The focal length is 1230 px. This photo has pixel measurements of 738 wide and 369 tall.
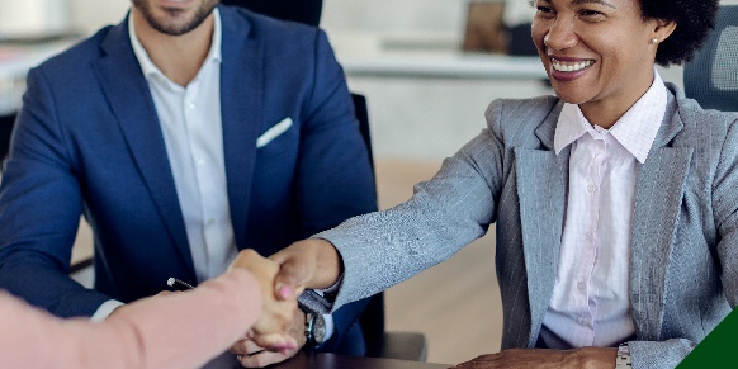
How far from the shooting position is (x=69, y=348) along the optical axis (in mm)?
1066

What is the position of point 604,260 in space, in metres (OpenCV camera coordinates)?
(0.36, 0.12, 1.90)

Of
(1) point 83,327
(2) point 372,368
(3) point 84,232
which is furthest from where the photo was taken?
(3) point 84,232

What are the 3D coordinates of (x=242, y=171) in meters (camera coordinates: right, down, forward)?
(-0.24, -0.02, 2.32)

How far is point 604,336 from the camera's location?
1901 millimetres

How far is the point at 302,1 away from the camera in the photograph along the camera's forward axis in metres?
2.63

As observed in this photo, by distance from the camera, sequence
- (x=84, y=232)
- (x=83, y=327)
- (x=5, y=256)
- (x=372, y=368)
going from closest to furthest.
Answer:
(x=83, y=327), (x=372, y=368), (x=5, y=256), (x=84, y=232)

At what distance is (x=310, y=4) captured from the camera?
2.62 meters

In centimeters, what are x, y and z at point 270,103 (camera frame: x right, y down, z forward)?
(-19, -16, 237)

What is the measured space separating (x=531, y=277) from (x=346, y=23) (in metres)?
5.26

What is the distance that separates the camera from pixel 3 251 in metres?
2.13

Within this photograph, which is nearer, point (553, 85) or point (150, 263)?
point (553, 85)

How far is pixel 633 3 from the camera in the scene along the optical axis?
1.90m

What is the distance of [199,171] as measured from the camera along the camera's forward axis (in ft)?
7.66

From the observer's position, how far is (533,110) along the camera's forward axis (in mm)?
2030

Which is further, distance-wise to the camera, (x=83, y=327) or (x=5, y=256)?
(x=5, y=256)

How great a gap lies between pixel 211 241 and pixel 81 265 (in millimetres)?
390

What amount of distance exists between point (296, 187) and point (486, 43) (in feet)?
8.93

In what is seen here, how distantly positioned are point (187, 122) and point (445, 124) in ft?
15.7

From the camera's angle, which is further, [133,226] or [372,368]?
[133,226]

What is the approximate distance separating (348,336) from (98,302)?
1.80 ft

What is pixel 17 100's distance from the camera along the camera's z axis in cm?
562

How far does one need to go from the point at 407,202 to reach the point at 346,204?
351 mm
